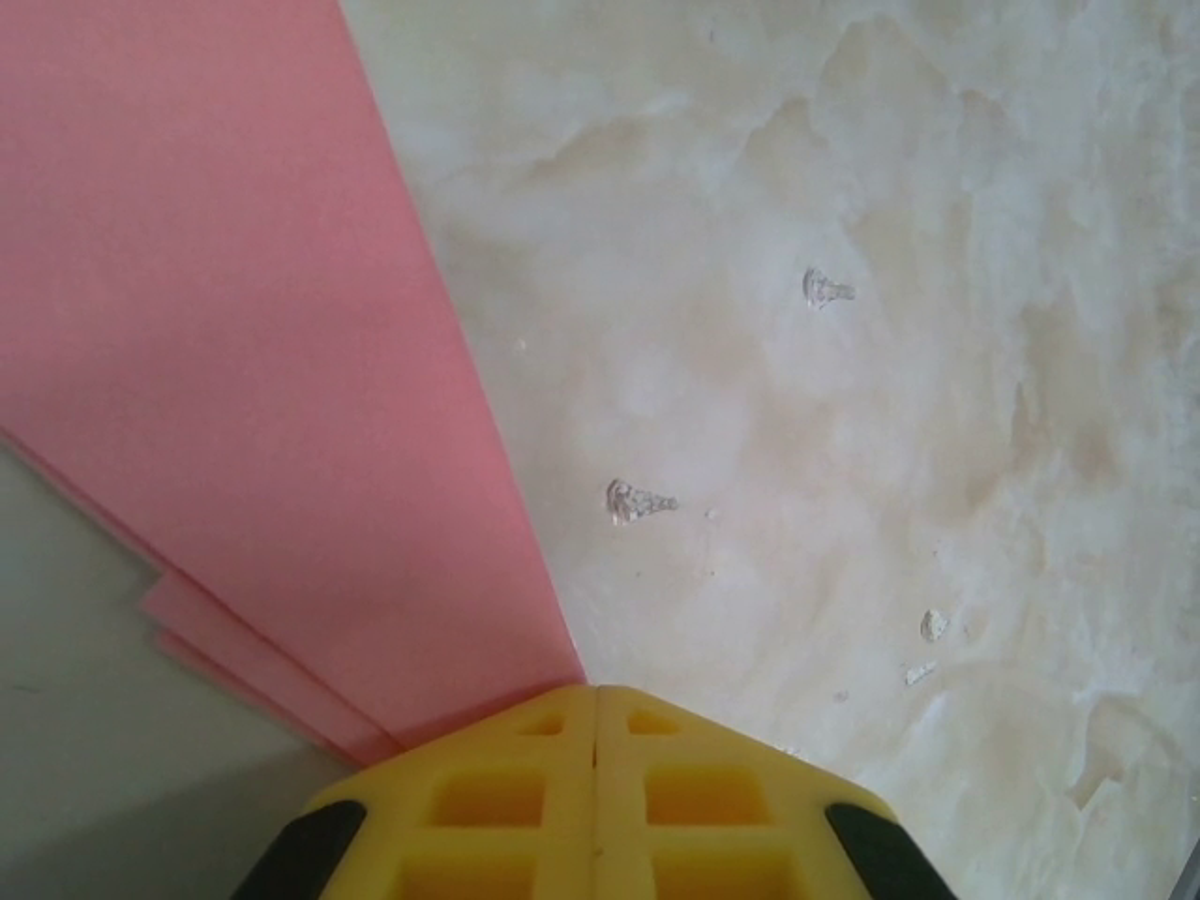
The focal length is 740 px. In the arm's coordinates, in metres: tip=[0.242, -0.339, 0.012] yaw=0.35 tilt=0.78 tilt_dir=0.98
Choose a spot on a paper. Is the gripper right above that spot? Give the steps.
Paper: pixel (246, 375)
Spot straight below the gripper: (582, 719)
Gap right in the image: about -0.040 m
Gap up in the image: about 0.042 m
Image right, in the arm's axes = (cos(yaw), sin(yaw)) = (cos(0.35), sin(0.35)) = (0.939, 0.343)
Image up, in the arm's axes = (-sin(yaw), cos(yaw)) = (-0.343, 0.939)
Move = gap right * image right + gap up * image up = -0.040 * (0.939, 0.343) + 0.042 * (-0.343, 0.939) = (-0.052, 0.026) m
Goal = tip + move = (0.242, -0.339) + (-0.052, 0.026) = (0.190, -0.313) m
Length of the move = sqrt((-0.052)^2 + 0.026^2) = 0.058 m
Lined up (within 0.02 m)? 0.058 >= 0.02, so no
